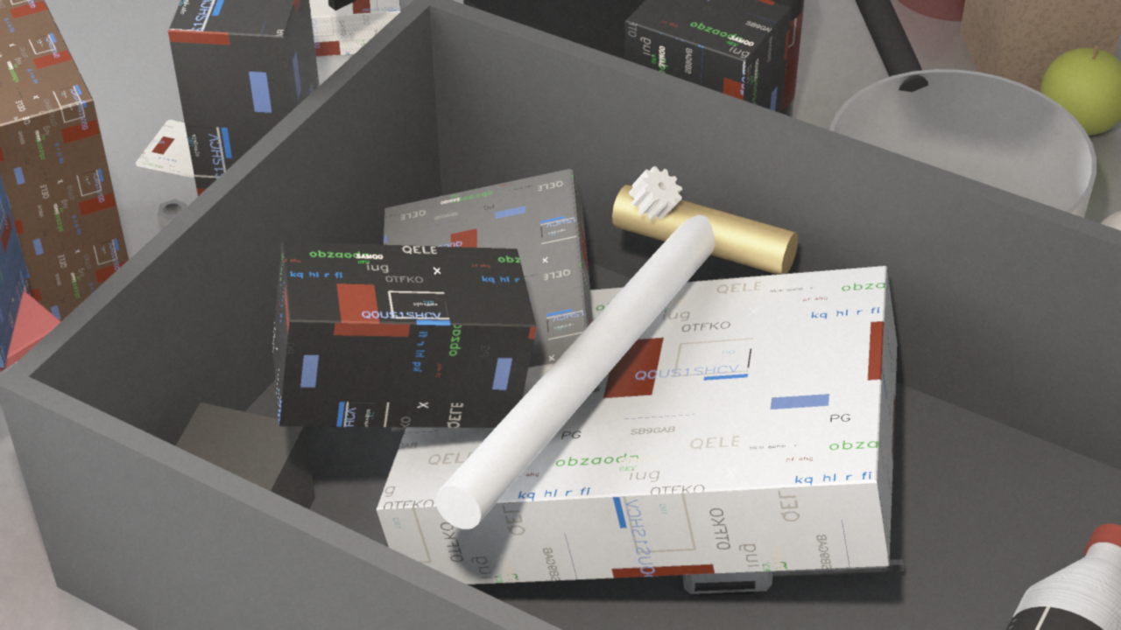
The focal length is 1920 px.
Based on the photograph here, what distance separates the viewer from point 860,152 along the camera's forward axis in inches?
43.74

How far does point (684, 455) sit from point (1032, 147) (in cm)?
42.4

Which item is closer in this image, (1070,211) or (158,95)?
(1070,211)

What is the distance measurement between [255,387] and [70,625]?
0.192 meters

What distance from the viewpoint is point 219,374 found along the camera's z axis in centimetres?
115.3

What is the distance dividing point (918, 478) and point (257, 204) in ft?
1.394

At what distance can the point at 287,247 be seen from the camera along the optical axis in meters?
1.001

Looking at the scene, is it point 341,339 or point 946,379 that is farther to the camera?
point 946,379

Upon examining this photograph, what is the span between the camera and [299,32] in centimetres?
115.8

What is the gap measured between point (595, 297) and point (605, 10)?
39.8 cm

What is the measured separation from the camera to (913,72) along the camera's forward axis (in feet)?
4.225

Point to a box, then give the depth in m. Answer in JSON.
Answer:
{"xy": [400, 335], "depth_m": 0.973}

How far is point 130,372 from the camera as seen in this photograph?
42.02 inches

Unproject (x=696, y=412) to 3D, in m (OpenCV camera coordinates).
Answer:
(0.074, 0.053, 1.040)

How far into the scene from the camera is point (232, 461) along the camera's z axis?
42.54 inches

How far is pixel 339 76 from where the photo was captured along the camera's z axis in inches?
45.88

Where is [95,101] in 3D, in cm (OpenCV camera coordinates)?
(-34.4, -15.9, 142.4)

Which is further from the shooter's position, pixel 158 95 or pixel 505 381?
pixel 158 95
